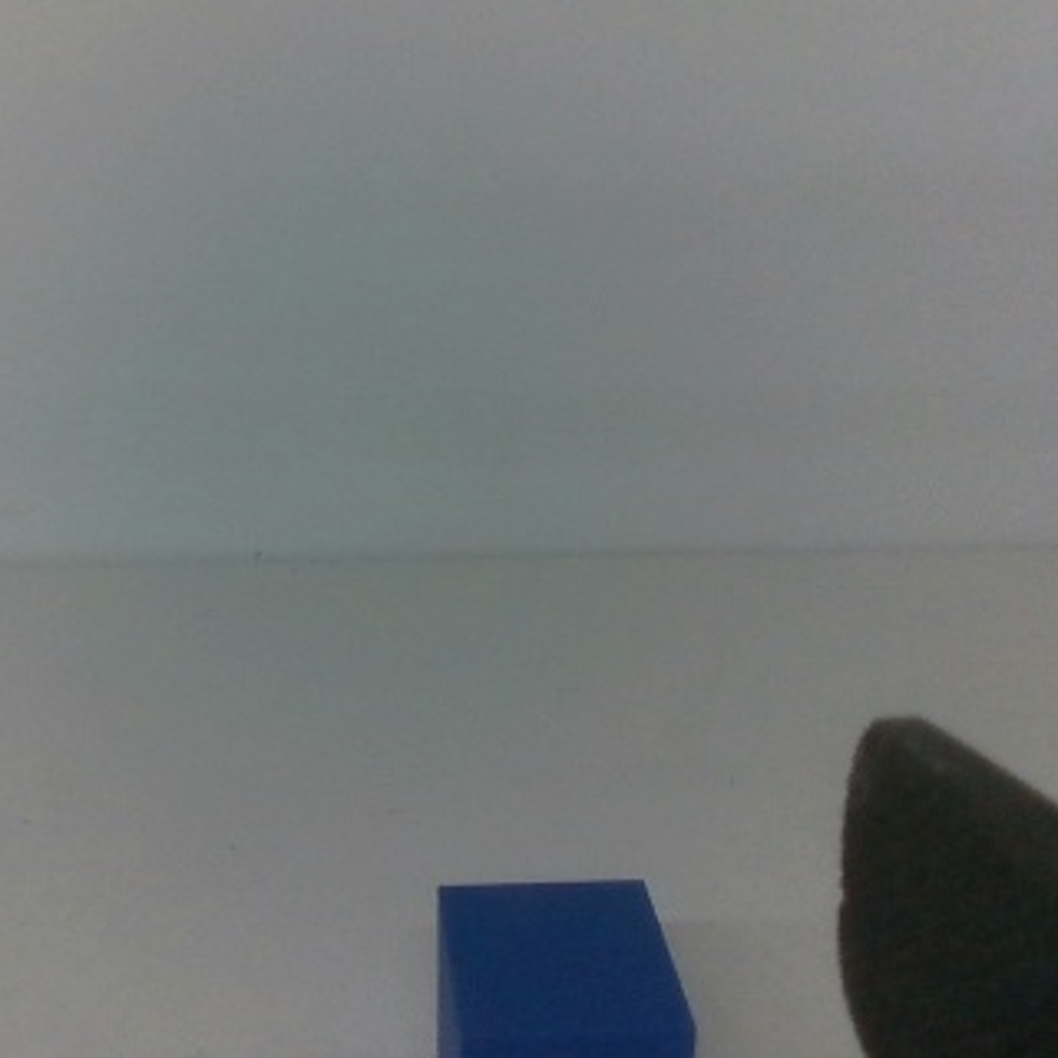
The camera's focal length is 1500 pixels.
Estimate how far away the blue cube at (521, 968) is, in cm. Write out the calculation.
Actual size ≈ 5.3 cm
Edge pixels: (438, 968), (676, 968)
Size in the image = 676 − 438 = 238 px
Depth = focal length × actual size / size in the image = 1500 × 5.3 / 238 = 33.4 cm
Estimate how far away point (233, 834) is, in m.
0.471
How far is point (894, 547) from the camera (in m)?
0.653
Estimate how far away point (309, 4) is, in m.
0.569
